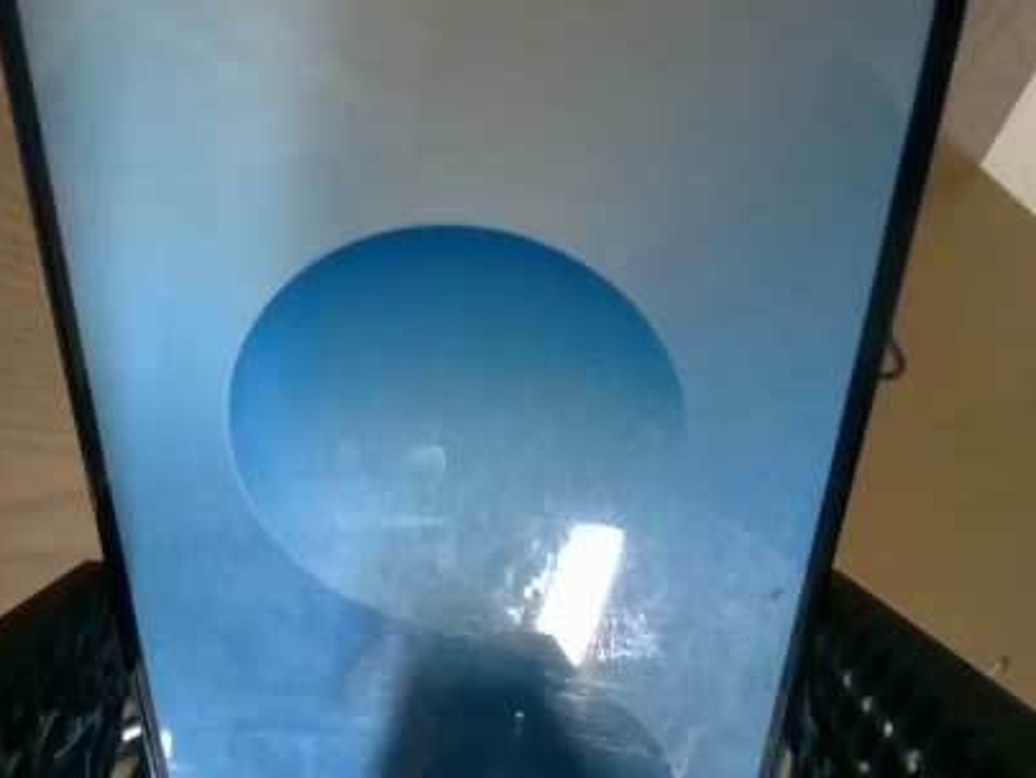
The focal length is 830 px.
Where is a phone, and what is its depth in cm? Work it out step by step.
Pixel: (477, 124)
Edges: (57, 318), (888, 318)
Apparent span = 888 - 57 = 831 px
Real span ≈ 7.8 cm
Distance from the camera = focal length * real span / apparent span = 830 * 7.8 / 831 = 7.8 cm
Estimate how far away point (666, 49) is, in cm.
6.8
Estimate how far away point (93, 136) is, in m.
0.07
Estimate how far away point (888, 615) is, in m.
0.08
